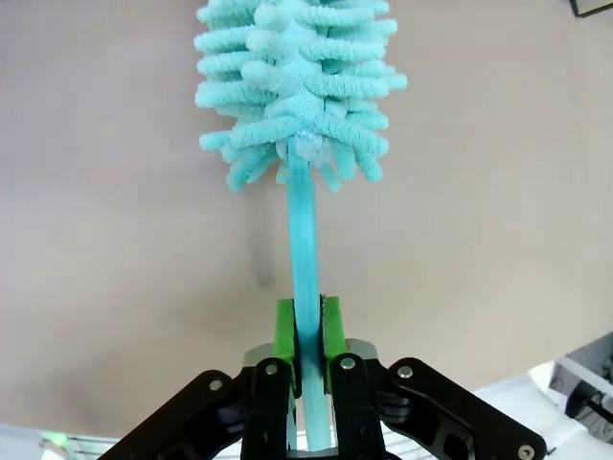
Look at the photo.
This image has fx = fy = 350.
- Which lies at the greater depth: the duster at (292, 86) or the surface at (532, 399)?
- I'd go with the surface at (532, 399).
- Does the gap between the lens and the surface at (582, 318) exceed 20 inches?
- nope
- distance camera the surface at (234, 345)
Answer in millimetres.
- I'd estimate 245 millimetres.
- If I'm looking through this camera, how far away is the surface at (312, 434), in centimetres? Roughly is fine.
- 13 centimetres, roughly.
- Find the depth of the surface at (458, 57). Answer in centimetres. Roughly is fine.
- Roughly 24 centimetres from the viewpoint.
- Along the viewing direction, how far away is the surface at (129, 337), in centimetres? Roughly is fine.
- 23 centimetres from the camera.
